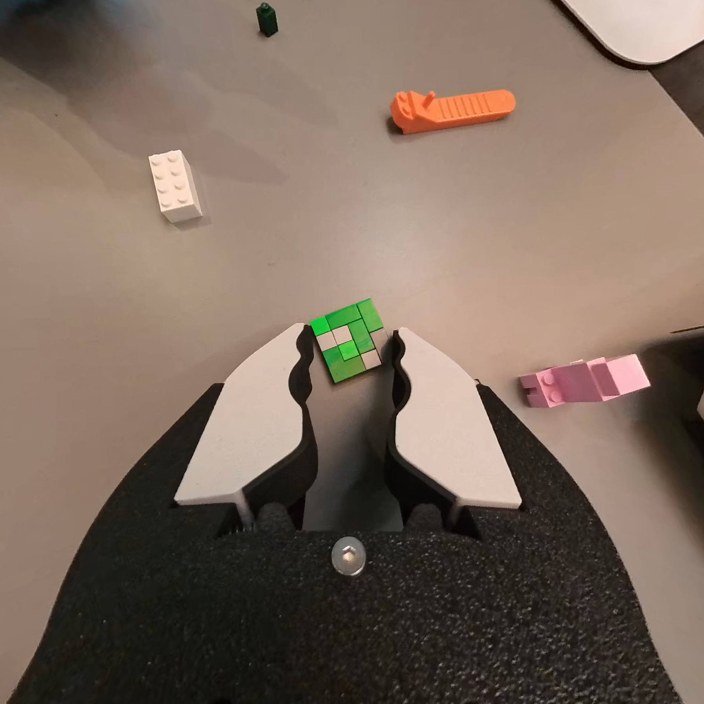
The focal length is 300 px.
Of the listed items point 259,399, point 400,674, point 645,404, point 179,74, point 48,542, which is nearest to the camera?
point 400,674

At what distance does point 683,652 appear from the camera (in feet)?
0.414

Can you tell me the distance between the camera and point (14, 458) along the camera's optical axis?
0.130 m

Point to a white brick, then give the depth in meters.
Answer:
(174, 185), 0.147 meters

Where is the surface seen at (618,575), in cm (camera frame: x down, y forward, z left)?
(3.8, 5.1, -4.6)

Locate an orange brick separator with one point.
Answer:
(451, 111)

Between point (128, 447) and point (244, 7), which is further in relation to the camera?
point (244, 7)

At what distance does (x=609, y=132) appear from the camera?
6.93 inches

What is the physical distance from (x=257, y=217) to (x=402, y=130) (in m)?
0.095

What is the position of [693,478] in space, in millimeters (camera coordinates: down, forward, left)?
(60, 140, -163)

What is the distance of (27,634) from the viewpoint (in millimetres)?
118

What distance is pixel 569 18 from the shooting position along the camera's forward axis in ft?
0.627

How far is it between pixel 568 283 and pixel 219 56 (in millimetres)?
237

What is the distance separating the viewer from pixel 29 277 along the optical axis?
0.145m

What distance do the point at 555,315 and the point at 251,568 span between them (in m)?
0.170

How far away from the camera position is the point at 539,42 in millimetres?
186

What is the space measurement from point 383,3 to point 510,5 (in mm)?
83

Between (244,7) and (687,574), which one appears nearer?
(687,574)

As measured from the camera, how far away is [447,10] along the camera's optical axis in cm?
18.8
